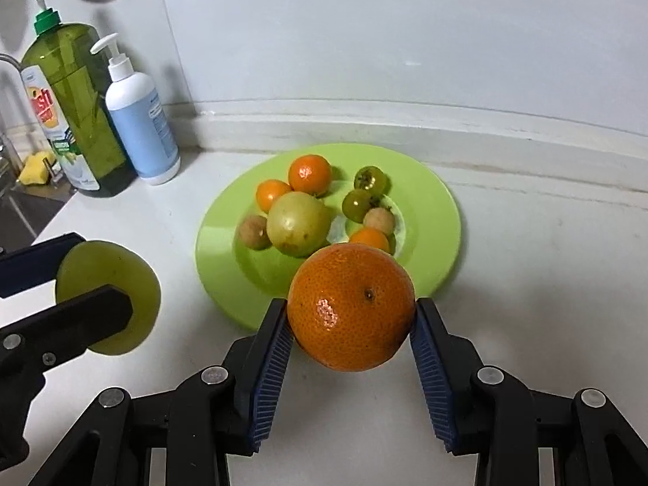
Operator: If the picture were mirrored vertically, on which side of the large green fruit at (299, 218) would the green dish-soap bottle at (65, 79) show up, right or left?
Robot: Left
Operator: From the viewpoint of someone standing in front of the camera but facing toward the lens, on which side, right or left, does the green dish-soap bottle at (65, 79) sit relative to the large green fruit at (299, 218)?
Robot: Right
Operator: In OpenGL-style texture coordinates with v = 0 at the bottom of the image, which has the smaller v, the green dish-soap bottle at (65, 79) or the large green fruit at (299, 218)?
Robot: The large green fruit
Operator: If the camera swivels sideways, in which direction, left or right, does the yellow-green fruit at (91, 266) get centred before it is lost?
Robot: Left
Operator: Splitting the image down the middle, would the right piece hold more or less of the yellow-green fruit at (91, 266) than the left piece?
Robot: Less
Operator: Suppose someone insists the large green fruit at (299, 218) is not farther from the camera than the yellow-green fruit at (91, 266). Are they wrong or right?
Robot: Wrong
